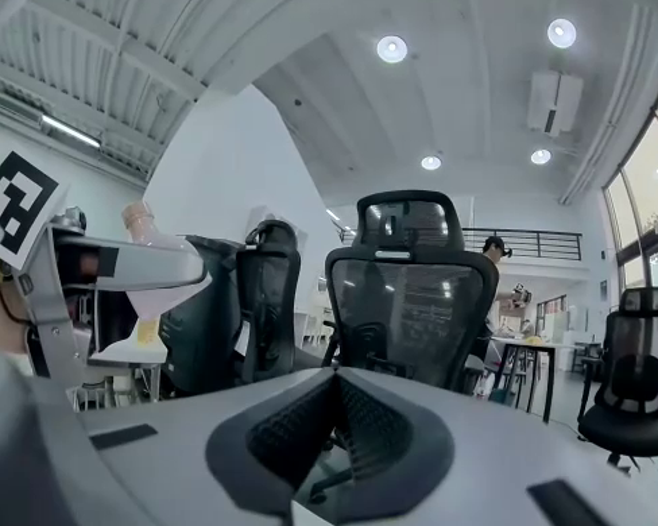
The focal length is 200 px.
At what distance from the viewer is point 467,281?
1.443 ft

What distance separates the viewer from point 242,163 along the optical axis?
7.732 feet

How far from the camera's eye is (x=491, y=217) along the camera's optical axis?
485.8 centimetres

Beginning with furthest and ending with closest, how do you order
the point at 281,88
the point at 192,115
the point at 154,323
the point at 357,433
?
1. the point at 281,88
2. the point at 192,115
3. the point at 154,323
4. the point at 357,433

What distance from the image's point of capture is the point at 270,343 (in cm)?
90.7

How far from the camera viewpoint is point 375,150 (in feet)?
18.088

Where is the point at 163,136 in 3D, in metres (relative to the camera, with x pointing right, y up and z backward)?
(-2.481, 1.896, -2.287)

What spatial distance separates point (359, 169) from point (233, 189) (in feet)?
17.000

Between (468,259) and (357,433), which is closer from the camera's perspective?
(357,433)

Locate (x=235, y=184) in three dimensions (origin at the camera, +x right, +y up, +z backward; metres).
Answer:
(-1.145, 0.965, -2.279)

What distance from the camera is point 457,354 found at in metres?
0.465

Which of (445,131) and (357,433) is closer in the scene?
(357,433)

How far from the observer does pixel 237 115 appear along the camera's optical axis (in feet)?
6.904

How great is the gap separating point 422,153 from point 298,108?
11.863 feet

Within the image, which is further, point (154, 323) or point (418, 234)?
point (154, 323)

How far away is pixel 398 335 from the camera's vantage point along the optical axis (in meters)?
0.577

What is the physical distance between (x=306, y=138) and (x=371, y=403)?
22.316ft

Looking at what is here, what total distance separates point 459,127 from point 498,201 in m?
2.428

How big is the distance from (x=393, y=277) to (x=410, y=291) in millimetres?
64

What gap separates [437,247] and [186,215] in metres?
2.019

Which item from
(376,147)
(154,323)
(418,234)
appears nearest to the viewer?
(418,234)

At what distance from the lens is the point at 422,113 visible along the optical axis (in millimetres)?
3967

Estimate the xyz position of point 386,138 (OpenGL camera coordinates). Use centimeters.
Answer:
(156.0, 344.5, -498.6)
